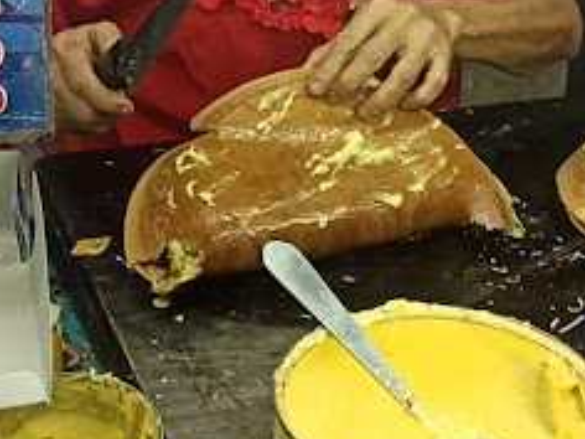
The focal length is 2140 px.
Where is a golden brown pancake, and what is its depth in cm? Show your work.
Position in the image: (303, 182)
Endpoints: (130, 207), (482, 167)
Size in pixels = √((482 − 130)² + (207 − 167)²) = 354 px
Physical size ≈ 22.2 cm
Distance = focal length × physical size ÷ size in pixels = 2140 × 22.2 ÷ 354 = 134.2 cm
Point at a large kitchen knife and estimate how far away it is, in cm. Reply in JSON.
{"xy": [154, 28], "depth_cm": 136.2}
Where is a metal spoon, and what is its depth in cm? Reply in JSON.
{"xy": [378, 365], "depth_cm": 104.6}
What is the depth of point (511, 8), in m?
1.55
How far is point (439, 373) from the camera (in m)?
1.09
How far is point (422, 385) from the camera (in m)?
1.09
